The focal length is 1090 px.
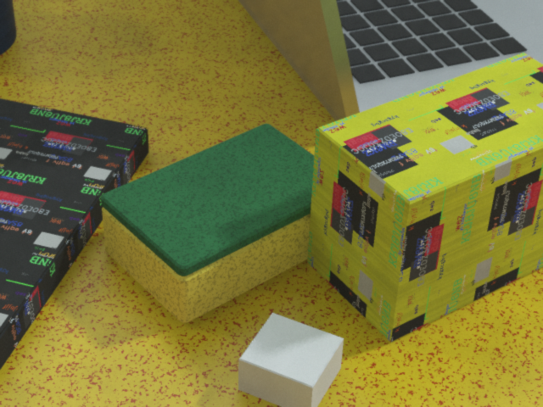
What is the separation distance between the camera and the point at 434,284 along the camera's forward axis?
46.9 centimetres

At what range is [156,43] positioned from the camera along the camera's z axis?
2.203 feet

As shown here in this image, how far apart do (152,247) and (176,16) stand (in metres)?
0.267

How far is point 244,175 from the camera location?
0.509 meters

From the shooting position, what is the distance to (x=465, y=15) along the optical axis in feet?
2.245

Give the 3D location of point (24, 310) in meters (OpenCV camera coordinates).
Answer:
(-0.105, 0.046, 0.466)

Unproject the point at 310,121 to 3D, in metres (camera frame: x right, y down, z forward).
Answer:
(0.022, -0.046, 0.608)

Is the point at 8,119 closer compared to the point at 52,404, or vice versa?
the point at 52,404

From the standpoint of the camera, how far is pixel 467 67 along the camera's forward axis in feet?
2.088

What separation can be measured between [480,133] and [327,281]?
0.098 metres

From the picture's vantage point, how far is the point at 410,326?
47.6cm

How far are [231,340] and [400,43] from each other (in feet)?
0.842

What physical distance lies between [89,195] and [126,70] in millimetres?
142

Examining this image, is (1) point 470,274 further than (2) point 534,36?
No

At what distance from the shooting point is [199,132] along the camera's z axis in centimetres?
59.7

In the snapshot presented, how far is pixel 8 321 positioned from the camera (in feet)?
1.493

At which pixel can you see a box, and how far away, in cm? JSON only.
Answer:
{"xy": [432, 197], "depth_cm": 43.3}

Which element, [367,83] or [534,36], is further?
[534,36]
